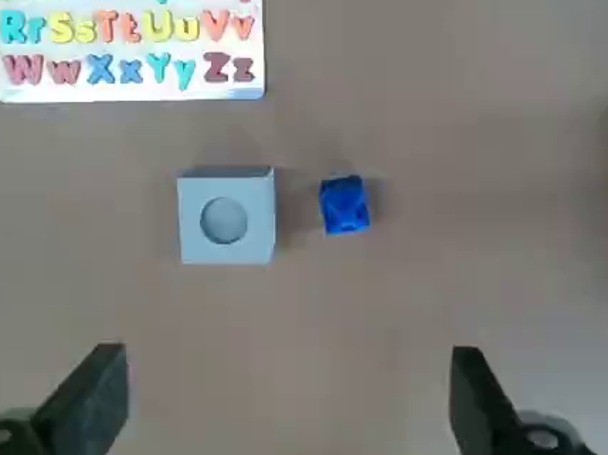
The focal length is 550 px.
[request] Side offset from my fingertips to the grey block at x=226, y=203, in centimeters? Digits only. Count left as positive.
[reply] 9.6
[request] How far should I advance the hand so its fingertips are level with the grey block at x=226, y=203, in centimeters? Digits only.
[reply] 40.6
[request] how much further does the gripper need to advance to be level with the blue toy at x=342, y=196
[centimeters] Digits only.
[reply] 41.0
[request] Is the blue toy at x=342, y=196 positioned to the left or right of the gripper in this frame?
[reply] right
